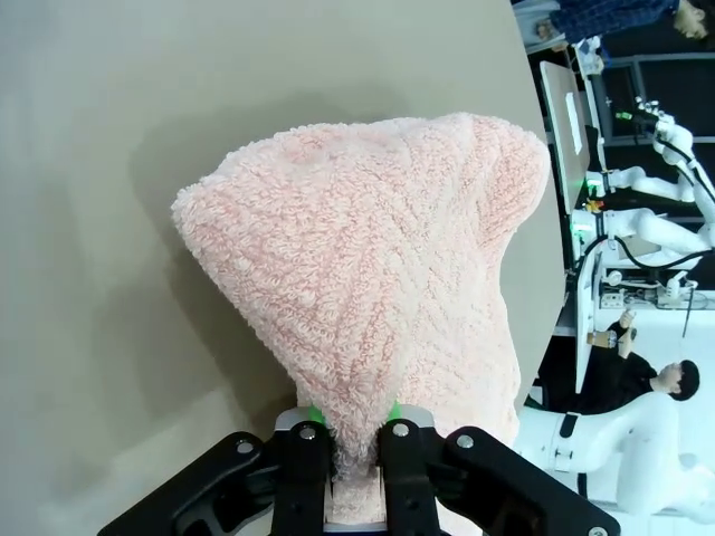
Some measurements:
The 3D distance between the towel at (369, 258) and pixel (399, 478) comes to 2.5 in.
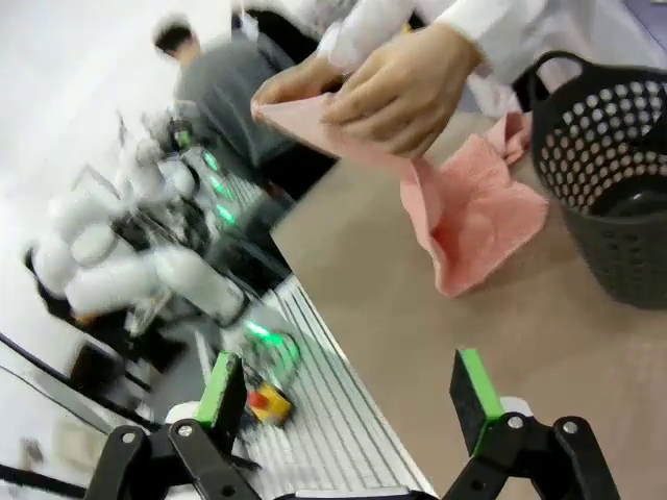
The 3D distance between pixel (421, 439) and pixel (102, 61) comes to 162.8 in.
